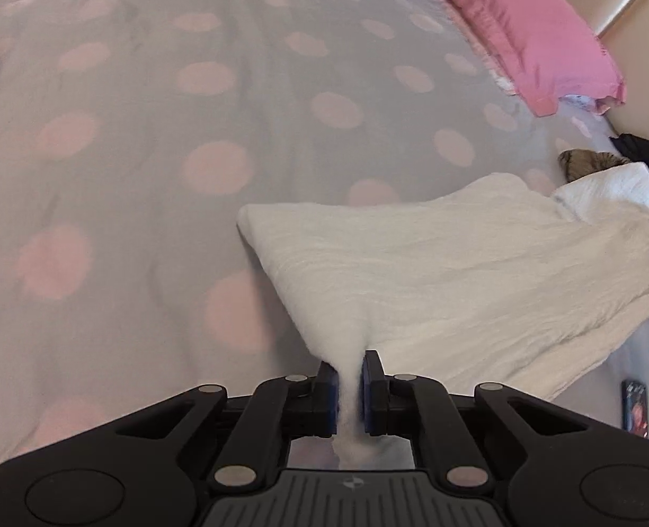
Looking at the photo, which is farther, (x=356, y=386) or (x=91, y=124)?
(x=91, y=124)

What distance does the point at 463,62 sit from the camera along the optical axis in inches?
26.07

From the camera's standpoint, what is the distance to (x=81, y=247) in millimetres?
289

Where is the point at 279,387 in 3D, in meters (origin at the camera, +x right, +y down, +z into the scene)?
(-0.012, 0.032, 0.100)

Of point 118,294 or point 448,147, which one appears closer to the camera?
point 118,294

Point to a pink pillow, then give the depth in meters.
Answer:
[504,14], 0.687 meters

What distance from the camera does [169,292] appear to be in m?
0.298

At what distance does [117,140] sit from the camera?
34.7 centimetres

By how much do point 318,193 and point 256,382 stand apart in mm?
197

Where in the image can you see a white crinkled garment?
(456, 274)

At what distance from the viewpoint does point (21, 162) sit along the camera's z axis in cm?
29.9

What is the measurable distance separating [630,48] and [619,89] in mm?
133

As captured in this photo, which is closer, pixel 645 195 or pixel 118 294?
pixel 118 294

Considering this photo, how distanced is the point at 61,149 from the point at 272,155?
0.224 meters

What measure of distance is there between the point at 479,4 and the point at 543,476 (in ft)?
3.200

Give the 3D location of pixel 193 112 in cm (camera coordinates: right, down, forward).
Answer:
(-14.4, -16.4, 39.4)

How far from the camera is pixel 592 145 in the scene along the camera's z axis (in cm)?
71.1

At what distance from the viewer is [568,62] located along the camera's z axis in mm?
675

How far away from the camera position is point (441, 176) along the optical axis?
47.0 cm
